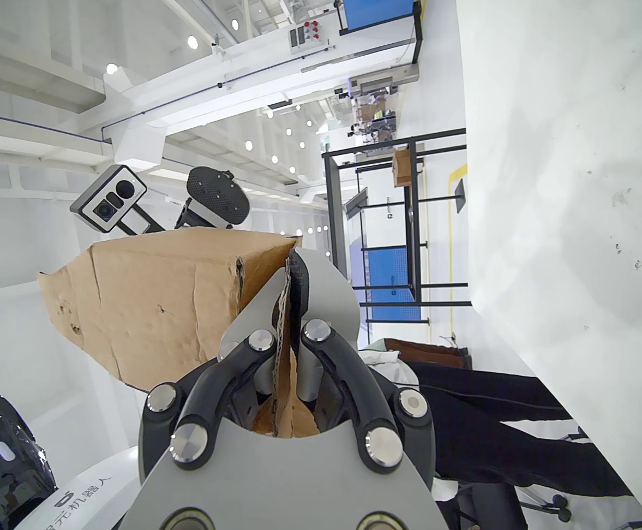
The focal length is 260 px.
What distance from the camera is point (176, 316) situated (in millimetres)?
106

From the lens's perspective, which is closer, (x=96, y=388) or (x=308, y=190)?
(x=96, y=388)

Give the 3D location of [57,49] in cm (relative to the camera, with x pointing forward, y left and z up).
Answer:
(231.5, 279.5, 230.3)

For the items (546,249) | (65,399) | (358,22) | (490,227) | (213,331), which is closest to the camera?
(213,331)

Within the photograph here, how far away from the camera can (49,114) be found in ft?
8.22

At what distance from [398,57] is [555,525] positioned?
178.25 inches

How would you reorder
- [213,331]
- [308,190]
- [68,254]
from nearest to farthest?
[213,331] → [68,254] → [308,190]

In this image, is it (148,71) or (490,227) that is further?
(148,71)

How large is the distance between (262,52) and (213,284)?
393.2 centimetres

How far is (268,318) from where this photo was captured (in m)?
0.09

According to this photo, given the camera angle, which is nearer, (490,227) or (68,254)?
(490,227)

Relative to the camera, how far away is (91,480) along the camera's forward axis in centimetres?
24.2

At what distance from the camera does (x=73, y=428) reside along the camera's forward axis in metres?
2.27

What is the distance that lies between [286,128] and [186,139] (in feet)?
7.28

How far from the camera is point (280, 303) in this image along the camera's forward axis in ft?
0.34

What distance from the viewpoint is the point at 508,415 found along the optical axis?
82.3 cm

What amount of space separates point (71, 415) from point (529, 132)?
3.71m

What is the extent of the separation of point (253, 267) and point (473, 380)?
1019 mm

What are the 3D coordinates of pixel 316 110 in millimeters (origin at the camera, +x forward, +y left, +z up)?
(5253, 103, 3134)

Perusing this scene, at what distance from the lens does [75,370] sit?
2.39 m

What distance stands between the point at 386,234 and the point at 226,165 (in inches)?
116.19

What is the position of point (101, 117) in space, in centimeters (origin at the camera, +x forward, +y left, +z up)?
(283.2, 263.1, 177.1)

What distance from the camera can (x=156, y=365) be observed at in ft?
0.39
